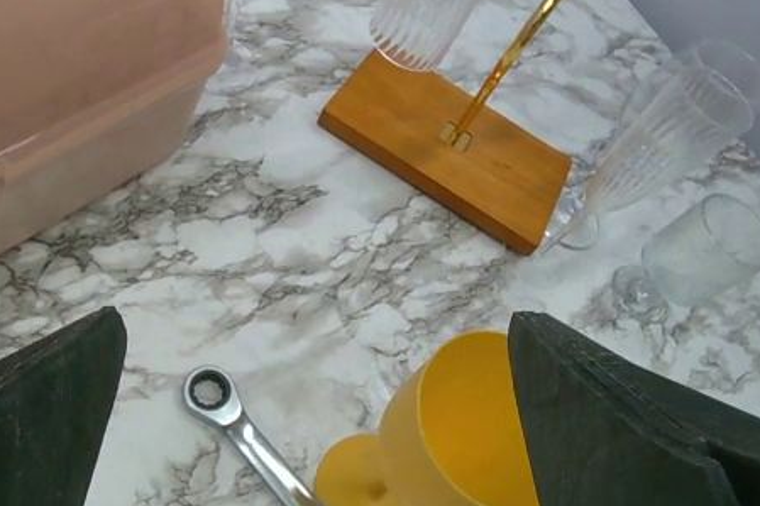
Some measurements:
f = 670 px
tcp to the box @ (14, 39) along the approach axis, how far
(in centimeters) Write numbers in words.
eighteen centimetres
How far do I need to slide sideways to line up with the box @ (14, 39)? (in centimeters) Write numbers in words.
left fourteen centimetres
